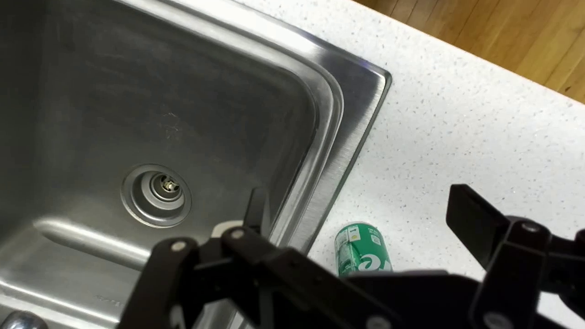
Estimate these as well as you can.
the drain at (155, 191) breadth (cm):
11
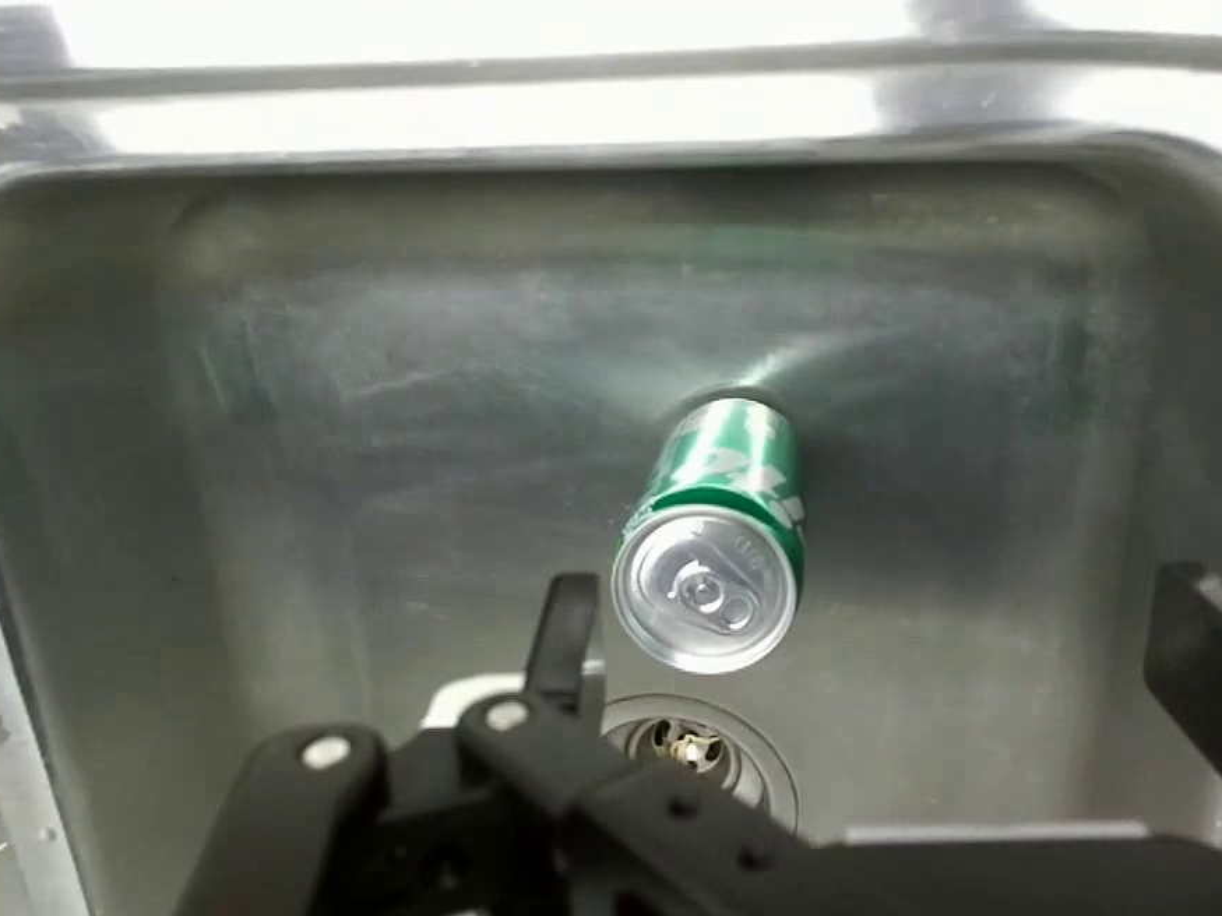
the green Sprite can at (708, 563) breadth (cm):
5
